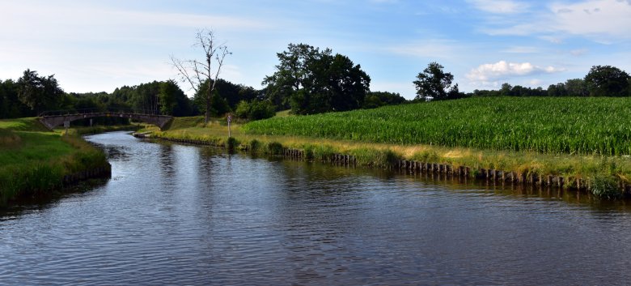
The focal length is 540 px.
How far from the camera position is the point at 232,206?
83.9 ft

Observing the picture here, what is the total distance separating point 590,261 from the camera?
16219 mm

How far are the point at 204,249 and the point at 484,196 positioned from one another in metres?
15.4

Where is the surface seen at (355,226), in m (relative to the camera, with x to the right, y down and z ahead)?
(1.57, 3.26, 21.27)

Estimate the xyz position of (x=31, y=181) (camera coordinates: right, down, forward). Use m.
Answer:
(-14.79, 1.98, 28.25)

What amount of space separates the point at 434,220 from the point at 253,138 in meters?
43.4

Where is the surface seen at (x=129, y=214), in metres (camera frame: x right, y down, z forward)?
(-8.12, 3.11, 23.75)

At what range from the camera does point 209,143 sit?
2761 inches

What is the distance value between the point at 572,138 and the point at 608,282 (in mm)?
23507

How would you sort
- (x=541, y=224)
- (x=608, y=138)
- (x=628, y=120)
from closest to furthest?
1. (x=541, y=224)
2. (x=608, y=138)
3. (x=628, y=120)

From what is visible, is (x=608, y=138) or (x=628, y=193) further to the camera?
(x=608, y=138)

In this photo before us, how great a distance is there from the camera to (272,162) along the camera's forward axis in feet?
153

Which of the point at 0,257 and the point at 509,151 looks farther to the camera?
the point at 509,151

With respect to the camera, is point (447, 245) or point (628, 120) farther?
point (628, 120)

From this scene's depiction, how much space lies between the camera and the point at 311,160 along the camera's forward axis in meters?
47.9

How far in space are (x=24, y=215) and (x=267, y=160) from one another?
2633 cm

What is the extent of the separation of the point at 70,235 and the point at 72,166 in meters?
15.1

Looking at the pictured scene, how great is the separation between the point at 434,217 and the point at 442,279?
8.01 m

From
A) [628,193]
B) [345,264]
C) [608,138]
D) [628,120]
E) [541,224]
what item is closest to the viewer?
[345,264]

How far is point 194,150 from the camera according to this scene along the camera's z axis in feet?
204

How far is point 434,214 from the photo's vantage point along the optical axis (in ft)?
76.5

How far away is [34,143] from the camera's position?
142ft

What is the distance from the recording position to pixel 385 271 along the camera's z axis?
50.9 ft
